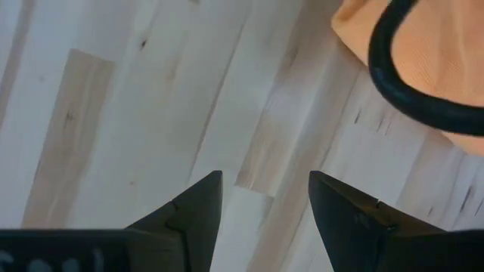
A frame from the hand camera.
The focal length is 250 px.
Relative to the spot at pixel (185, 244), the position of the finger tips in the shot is higher.
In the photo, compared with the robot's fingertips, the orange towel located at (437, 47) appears higher.
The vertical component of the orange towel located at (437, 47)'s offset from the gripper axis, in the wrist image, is 2.1 inches up.
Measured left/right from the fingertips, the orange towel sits 6.6 inches right.
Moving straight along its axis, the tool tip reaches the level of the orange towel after 5.6 inches.
